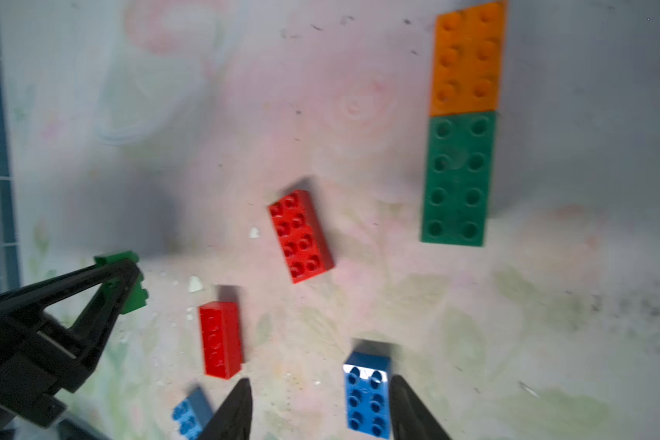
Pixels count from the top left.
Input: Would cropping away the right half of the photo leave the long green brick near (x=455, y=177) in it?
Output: No.
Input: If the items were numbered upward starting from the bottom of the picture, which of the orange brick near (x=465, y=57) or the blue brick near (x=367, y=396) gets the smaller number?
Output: The blue brick.
